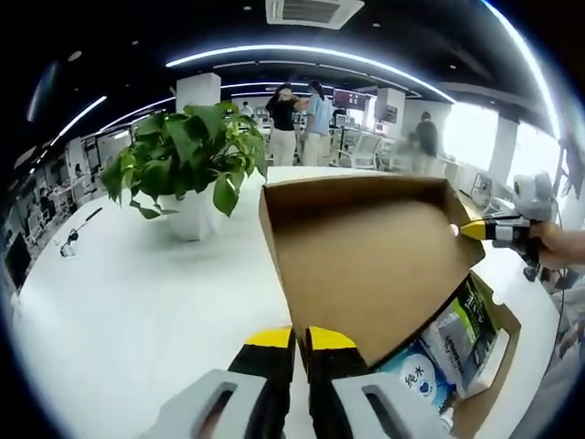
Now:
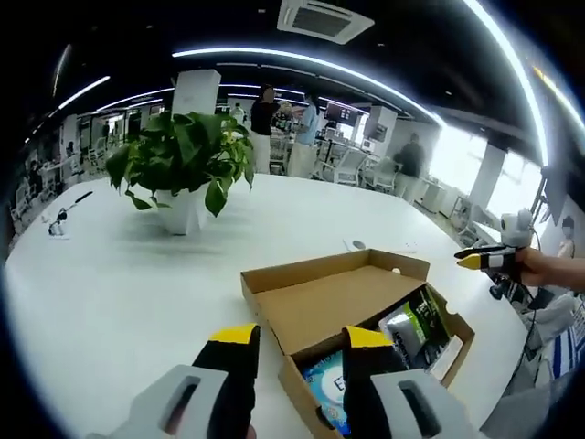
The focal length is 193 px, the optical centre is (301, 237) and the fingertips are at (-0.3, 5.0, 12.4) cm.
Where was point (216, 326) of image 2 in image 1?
[248, 331]
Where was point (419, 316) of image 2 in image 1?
[468, 312]
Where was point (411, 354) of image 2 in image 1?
[462, 357]
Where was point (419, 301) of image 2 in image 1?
[466, 294]
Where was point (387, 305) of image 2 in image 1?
[438, 306]
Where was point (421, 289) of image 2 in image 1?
[467, 279]
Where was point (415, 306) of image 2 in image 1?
[464, 301]
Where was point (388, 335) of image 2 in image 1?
[440, 339]
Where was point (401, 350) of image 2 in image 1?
[454, 355]
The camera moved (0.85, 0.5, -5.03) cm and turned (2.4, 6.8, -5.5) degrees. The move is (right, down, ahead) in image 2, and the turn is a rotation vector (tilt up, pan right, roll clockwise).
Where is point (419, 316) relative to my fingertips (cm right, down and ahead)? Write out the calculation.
Same point in image 1: (468, 312)
Lens distortion: too large to triangulate
Estimated depth ≈ 24.2 cm
Right of the camera ≈ 18.4 cm
Down from the camera ≈ 12.4 cm
From the fingertips = (right, down, depth) - fingertips = (18.4, 12.4, 24.2) - (-0.3, 5.0, 12.4) = (18.7, 7.4, 11.8) cm
If I closed now, would that point be between the fingertips? no
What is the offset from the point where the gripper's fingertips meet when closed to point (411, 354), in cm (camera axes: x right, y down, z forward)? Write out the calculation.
Same point in image 1: (462, 357)
Lens distortion: too large to triangulate
Estimated depth ≈ 19.8 cm
Right of the camera ≈ 15.1 cm
Down from the camera ≈ 16.2 cm
From the fingertips = (right, down, depth) - fingertips = (15.1, 16.2, 19.8) - (-0.3, 5.0, 12.4) = (15.4, 11.2, 7.4) cm
If I closed now, would that point be between the fingertips? no
